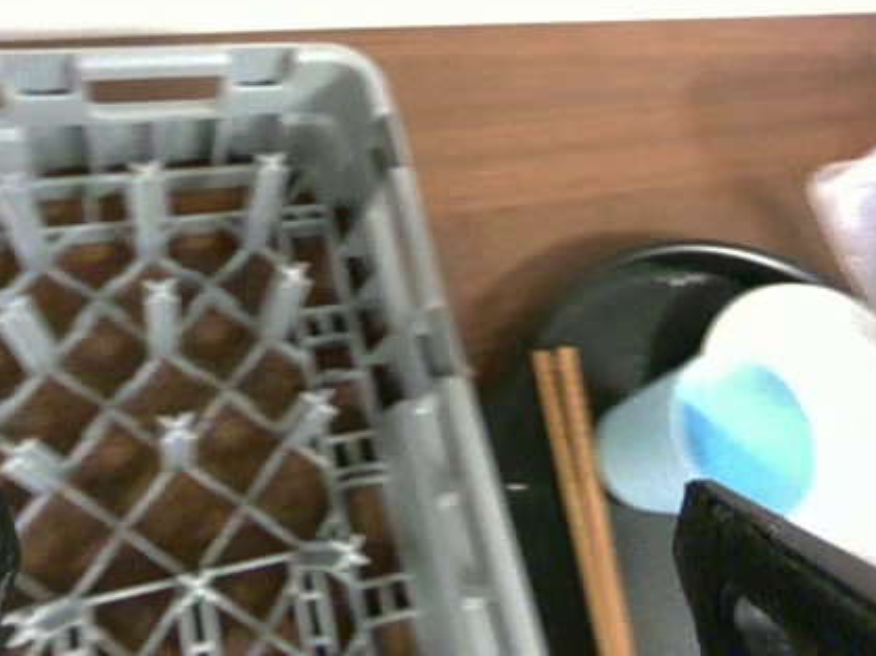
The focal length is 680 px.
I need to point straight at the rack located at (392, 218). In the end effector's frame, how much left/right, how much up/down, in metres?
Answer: right by 0.019 metres; down by 0.036 metres
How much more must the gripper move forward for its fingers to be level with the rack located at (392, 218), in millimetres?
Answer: 213 millimetres
